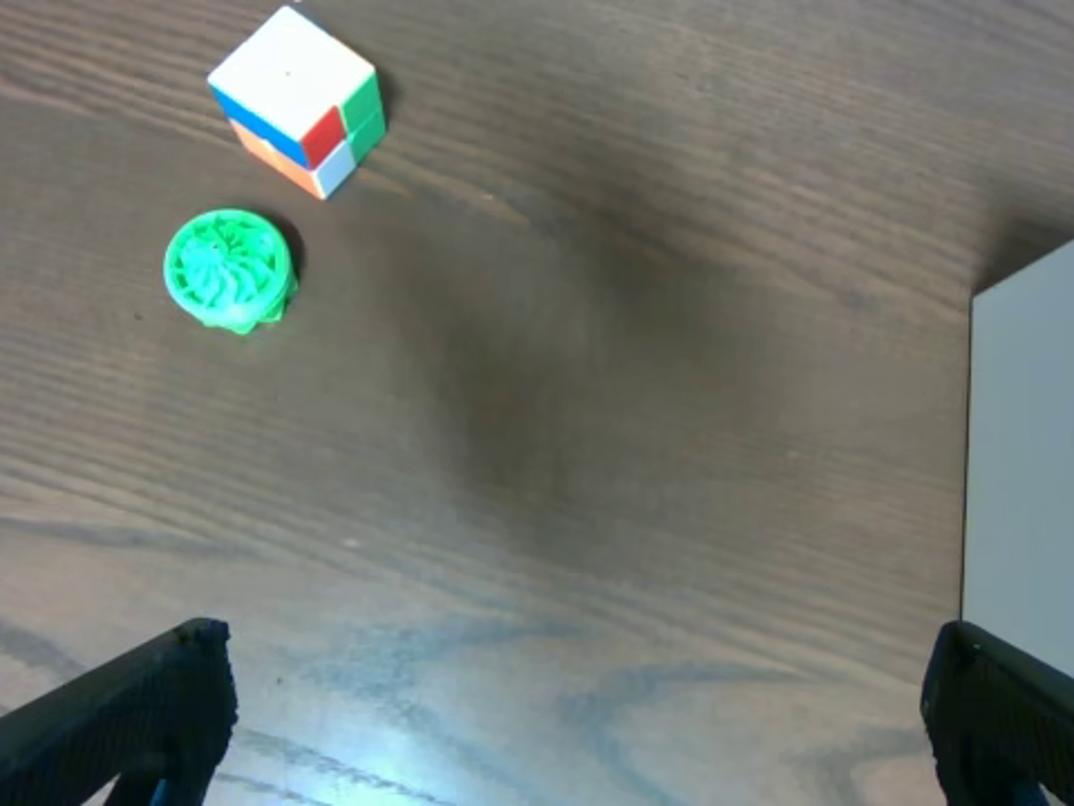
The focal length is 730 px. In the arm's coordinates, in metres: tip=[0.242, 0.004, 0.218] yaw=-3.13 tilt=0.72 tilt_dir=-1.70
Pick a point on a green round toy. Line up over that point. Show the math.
Green round toy: at (229, 269)
Spot straight below the gripper: (498, 616)
Gap right in the image: about -0.121 m
Gap up in the image: about 0.143 m
Image right, in the arm's axes = (cos(yaw), sin(yaw)) = (cos(-3.13), sin(-3.13)) = (-1.000, -0.012)
Image up, in the arm's axes = (-sin(yaw), cos(yaw)) = (0.012, -1.000)
Move = gap right * image right + gap up * image up = -0.121 * (-1.000, -0.012) + 0.143 * (0.012, -1.000) = (0.123, -0.142) m
Goal = tip + move = (0.242, 0.004) + (0.123, -0.142) = (0.365, -0.138) m
Distance to move = sqrt(0.123^2 + (-0.142)^2) = 0.188 m
Lined up to begin with (within 0.02 m)? 0.188 >= 0.02, so no
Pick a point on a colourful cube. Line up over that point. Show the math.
Colourful cube: at (291, 86)
Spot straight below the gripper: (498, 616)
Gap right in the image: about -0.098 m
Gap up in the image: about 0.216 m
Image right, in the arm's axes = (cos(yaw), sin(yaw)) = (cos(-3.13), sin(-3.13)) = (-1.000, -0.012)
Image up, in the arm's axes = (-sin(yaw), cos(yaw)) = (0.012, -1.000)
Move = gap right * image right + gap up * image up = -0.098 * (-1.000, -0.012) + 0.216 * (0.012, -1.000) = (0.101, -0.215) m
Goal = tip + move = (0.242, 0.004) + (0.101, -0.215) = (0.343, -0.211) m
Distance to move = sqrt(0.101^2 + (-0.215)^2) = 0.238 m
Lined up to begin with (within 0.02 m)? 0.238 >= 0.02, so no
